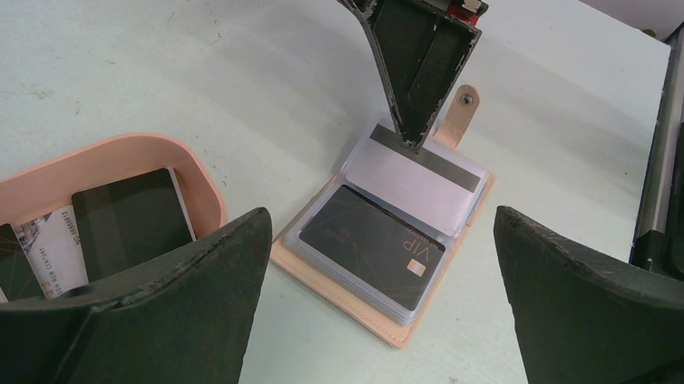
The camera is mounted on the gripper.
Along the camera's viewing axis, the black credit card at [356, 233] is 257 millimetres out.
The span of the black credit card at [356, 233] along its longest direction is 85 millimetres.
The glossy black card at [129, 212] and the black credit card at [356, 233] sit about 139 millimetres from each other.
